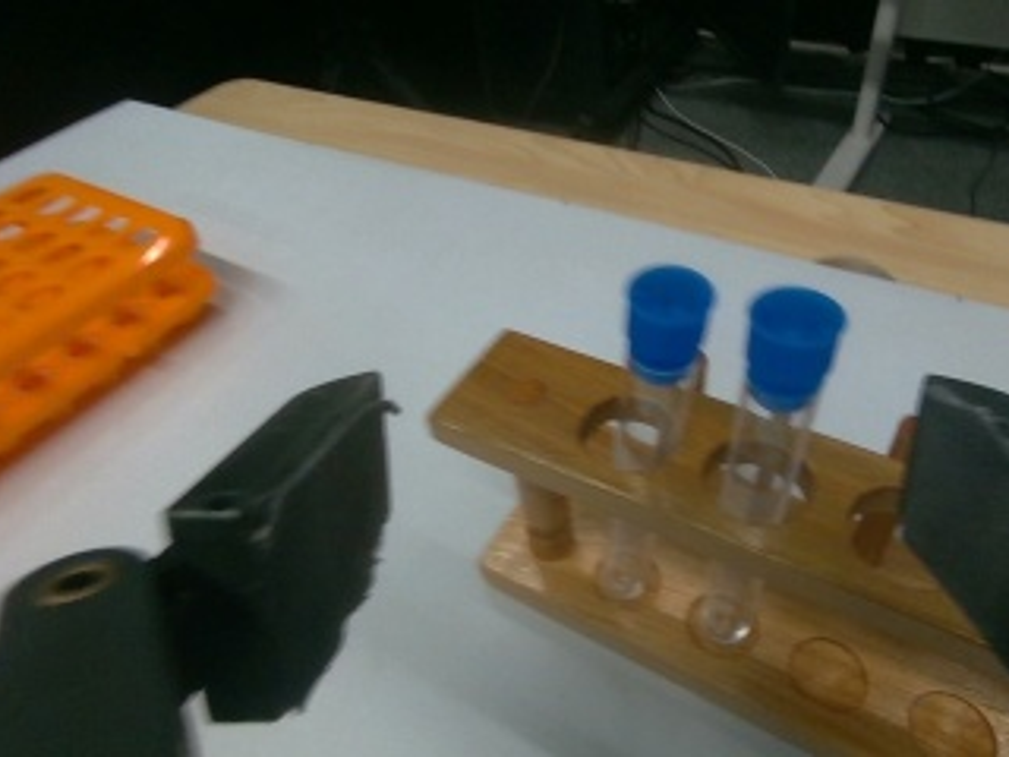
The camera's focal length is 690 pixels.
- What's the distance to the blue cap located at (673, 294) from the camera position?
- about 12.5 centimeters
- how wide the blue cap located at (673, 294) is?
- about 1.4 centimeters
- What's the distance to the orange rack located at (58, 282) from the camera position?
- about 28.3 centimeters
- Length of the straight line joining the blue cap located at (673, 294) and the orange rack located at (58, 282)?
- about 28.2 centimeters
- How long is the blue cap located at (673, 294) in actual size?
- about 2.2 centimeters
